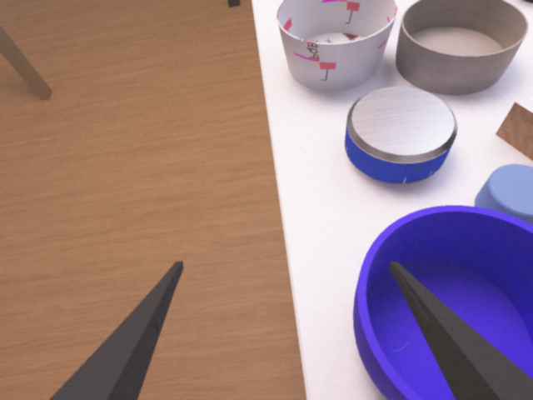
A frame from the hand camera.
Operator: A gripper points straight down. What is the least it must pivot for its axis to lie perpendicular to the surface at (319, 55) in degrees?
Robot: 83°
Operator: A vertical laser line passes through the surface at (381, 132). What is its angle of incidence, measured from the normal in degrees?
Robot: 0°
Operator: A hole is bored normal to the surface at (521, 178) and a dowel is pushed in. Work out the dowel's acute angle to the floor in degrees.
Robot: 90°
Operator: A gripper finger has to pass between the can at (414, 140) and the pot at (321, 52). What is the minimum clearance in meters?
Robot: 0.04 meters
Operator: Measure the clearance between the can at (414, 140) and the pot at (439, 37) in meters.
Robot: 0.04 meters
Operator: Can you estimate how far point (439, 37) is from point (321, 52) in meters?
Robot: 0.15 meters
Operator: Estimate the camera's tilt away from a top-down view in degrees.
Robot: 34°
